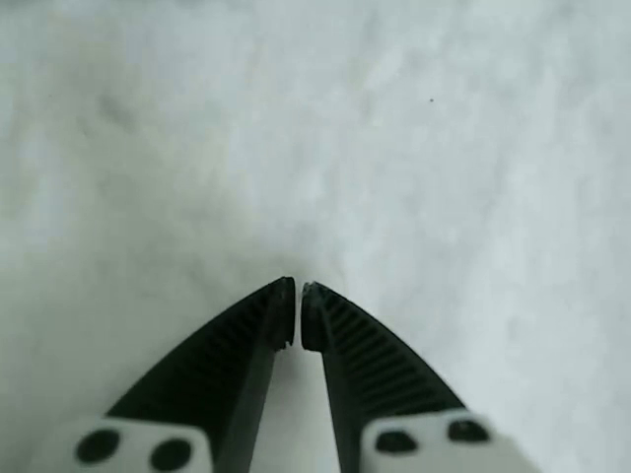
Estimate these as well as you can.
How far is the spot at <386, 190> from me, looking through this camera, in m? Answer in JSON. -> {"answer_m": 0.135}
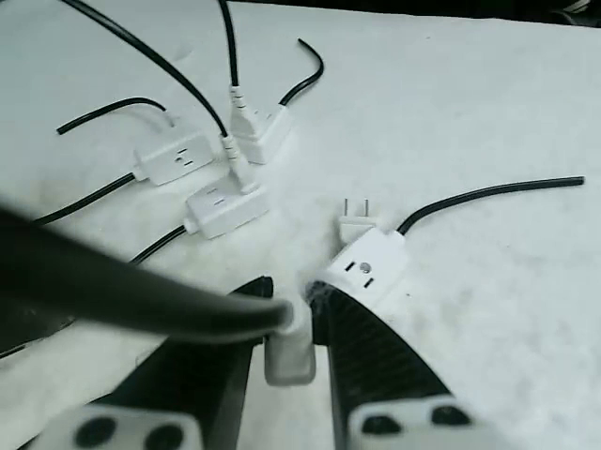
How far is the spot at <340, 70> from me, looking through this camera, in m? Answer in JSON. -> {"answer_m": 0.372}
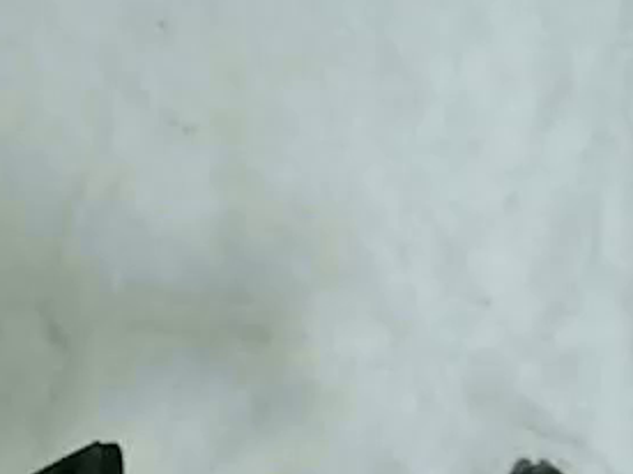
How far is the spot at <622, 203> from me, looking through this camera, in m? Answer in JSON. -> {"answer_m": 0.171}
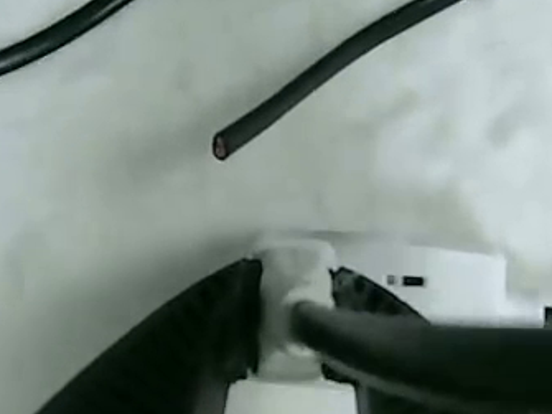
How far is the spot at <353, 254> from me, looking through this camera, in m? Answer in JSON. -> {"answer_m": 0.141}
